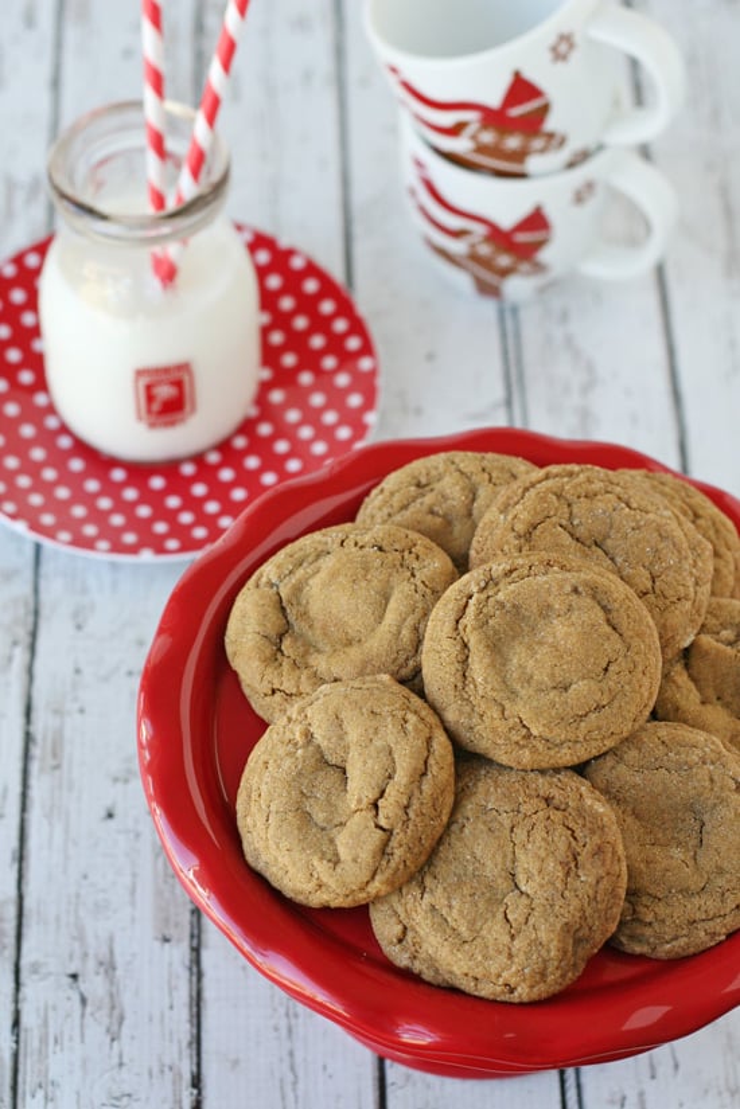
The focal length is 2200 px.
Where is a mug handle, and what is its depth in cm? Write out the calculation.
Pixel: (651, 210)
Edges: (619, 280), (650, 164)
Apparent size = √((650 - 619)² + (280 - 164)²) = 120 px
True size ≈ 4.5 cm
Depth = focal length · true size / apparent size = 2200 · 4.5 / 120 = 82.5 cm
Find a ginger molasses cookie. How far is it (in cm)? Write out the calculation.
Pixel: (510, 887)
Edges: (421, 976), (599, 796)
Apparent size = √((599 - 421)² + (976 - 796)²) = 253 px
True size ≈ 6.9 cm
Depth = focal length · true size / apparent size = 2200 · 6.9 / 253 = 60.0 cm
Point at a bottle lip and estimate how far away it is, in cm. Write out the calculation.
Pixel: (133, 136)
Edges: (47, 160), (226, 190)
Apparent size = √((226 - 47)² + (190 - 160)²) = 181 px
True size ≈ 6.3 cm
Depth = focal length · true size / apparent size = 2200 · 6.3 / 181 = 76.6 cm
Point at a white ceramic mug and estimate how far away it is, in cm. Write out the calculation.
Pixel: (533, 219)
Edges: (412, 214), (673, 225)
Apparent size = √((673 - 412)² + (225 - 214)²) = 261 px
True size ≈ 9.9 cm
Depth = focal length · true size / apparent size = 2200 · 9.9 / 261 = 83.4 cm
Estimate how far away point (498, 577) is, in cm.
61.9
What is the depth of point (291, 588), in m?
0.65
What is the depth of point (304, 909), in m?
0.62
